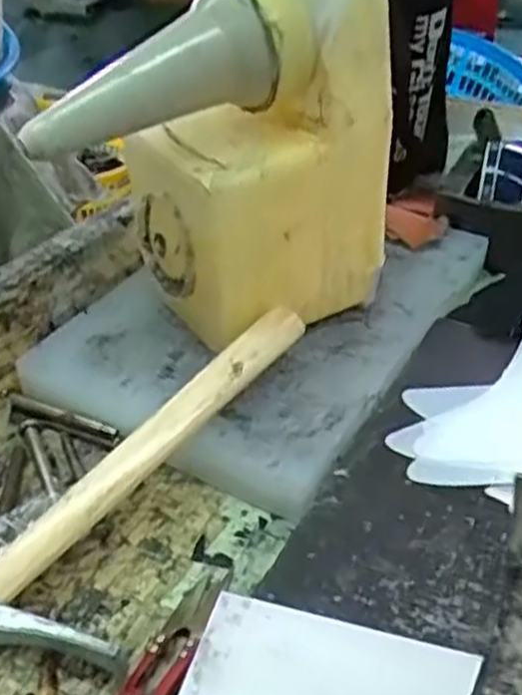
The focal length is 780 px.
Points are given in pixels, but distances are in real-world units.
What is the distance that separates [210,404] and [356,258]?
137mm

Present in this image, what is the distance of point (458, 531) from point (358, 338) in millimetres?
159

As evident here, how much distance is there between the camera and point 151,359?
0.470 metres

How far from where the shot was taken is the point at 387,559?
0.358 metres

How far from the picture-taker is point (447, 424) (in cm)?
42.6

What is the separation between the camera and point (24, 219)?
135.3 cm

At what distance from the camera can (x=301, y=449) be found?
0.414 metres

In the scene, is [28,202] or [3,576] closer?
[3,576]

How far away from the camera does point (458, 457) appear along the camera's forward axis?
1.332 feet

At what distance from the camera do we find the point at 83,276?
515 mm

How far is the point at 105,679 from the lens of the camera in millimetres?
335

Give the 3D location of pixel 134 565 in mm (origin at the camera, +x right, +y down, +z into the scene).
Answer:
(-64, 111, 386)

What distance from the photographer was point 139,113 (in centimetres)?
39.8

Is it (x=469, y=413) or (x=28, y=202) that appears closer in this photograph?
(x=469, y=413)

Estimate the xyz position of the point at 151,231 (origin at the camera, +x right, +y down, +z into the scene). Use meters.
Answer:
(-0.067, -0.070, 0.478)

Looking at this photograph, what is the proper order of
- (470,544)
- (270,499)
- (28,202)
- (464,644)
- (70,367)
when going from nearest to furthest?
1. (464,644)
2. (470,544)
3. (270,499)
4. (70,367)
5. (28,202)

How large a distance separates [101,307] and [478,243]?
11.05 inches

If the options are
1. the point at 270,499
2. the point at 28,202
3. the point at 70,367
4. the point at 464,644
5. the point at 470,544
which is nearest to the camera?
the point at 464,644

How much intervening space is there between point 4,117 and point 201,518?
4.044ft

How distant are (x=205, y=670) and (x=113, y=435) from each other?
19.2 cm

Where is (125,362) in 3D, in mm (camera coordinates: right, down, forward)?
(-82, 9, 469)

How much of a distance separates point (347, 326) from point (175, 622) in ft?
0.744
